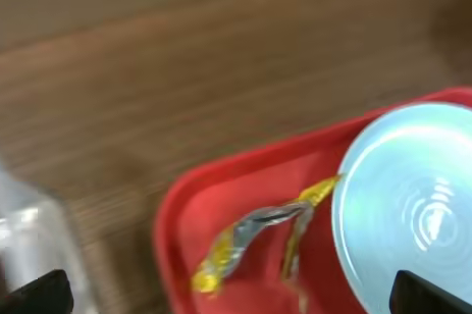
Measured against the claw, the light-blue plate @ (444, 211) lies right.
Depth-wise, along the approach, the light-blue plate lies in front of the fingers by 0.144 metres.
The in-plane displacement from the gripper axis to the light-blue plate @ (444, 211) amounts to 0.164 metres right and 0.069 metres down.
